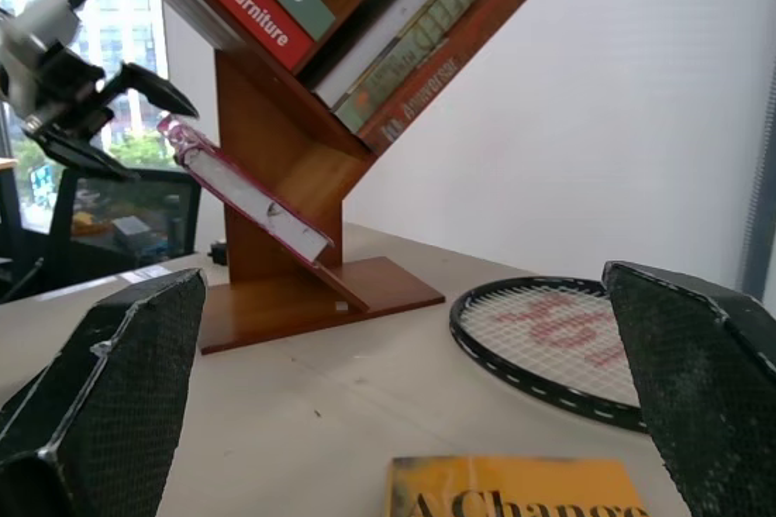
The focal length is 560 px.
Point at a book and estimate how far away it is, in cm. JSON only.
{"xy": [454, 507], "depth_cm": 32.6}
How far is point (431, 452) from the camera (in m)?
0.406
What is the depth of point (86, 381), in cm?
6.2
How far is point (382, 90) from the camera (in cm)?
57.9
